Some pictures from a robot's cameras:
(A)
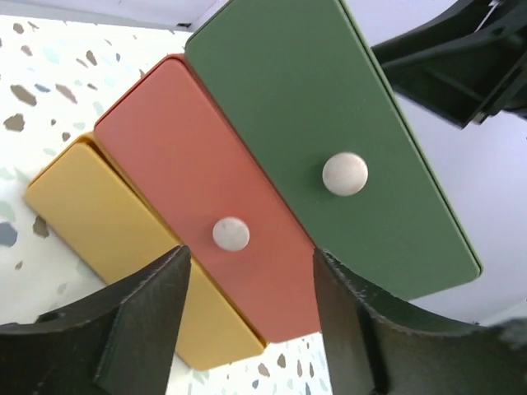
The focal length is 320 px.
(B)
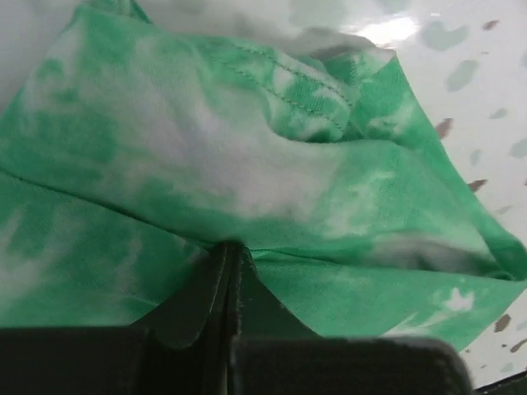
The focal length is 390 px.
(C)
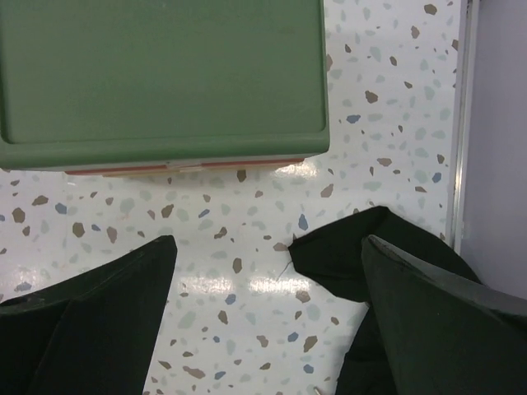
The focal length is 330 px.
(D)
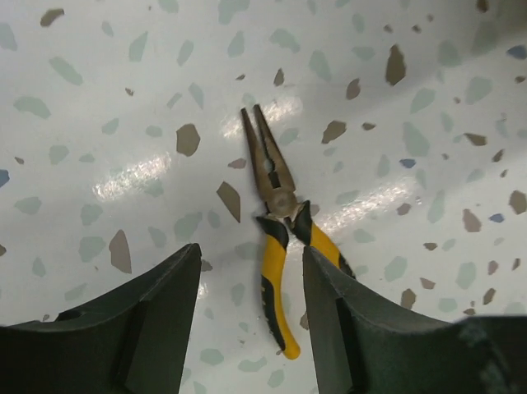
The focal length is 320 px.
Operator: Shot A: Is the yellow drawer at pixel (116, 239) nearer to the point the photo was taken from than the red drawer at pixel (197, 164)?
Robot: no
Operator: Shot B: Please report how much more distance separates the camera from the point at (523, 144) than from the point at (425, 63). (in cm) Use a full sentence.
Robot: The point at (523, 144) is more remote from the camera than the point at (425, 63) by 3.8 centimetres.
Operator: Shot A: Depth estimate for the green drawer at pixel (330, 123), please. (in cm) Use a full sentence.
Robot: The camera's distance to the green drawer at pixel (330, 123) comes out to 15.5 centimetres.
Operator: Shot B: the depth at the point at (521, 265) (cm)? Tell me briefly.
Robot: The depth of the point at (521, 265) is 17.5 centimetres.
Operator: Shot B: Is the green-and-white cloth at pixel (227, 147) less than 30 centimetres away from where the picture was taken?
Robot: yes
